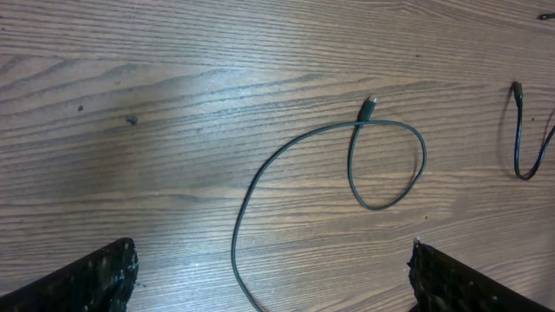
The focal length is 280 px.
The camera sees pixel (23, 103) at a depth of 234 millimetres.
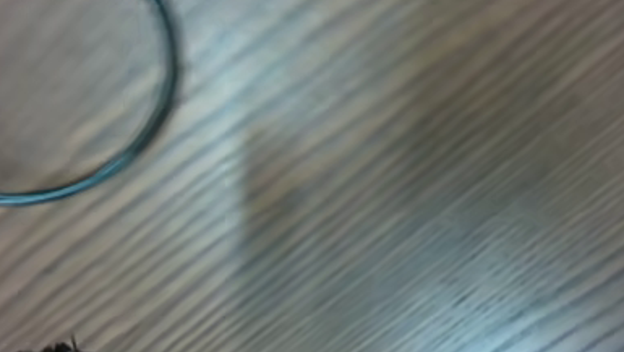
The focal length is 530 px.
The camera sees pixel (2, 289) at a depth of 212 millimetres.
